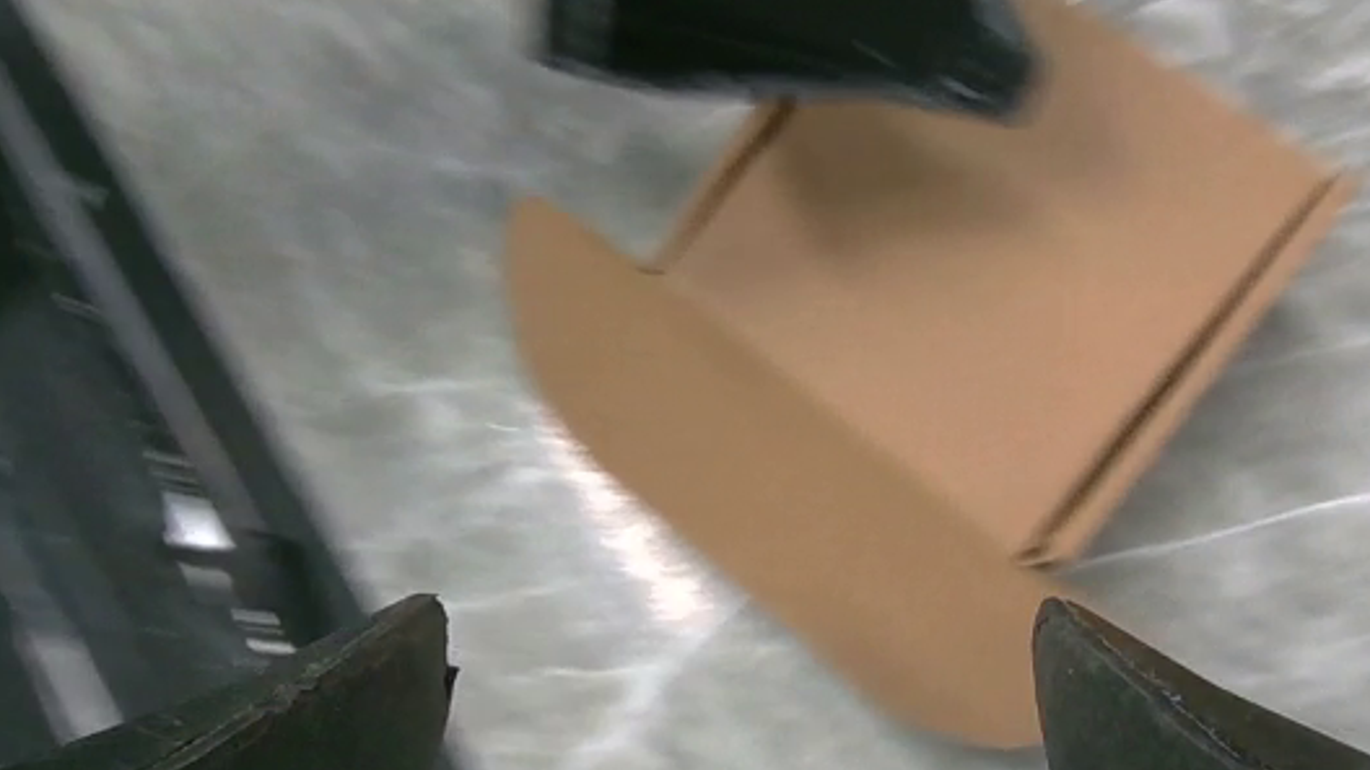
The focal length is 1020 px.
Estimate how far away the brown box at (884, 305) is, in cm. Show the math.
Physical size ≈ 15.3 cm
Opposite edges: (718, 564), (1077, 8)
Size in pixels = √((1077 − 718)² + (564 − 8)²) = 662 px
Depth = focal length × physical size ÷ size in pixels = 1020 × 15.3 ÷ 662 = 23.6 cm
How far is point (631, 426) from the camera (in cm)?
26.0
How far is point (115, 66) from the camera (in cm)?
34.6
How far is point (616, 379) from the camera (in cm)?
25.6
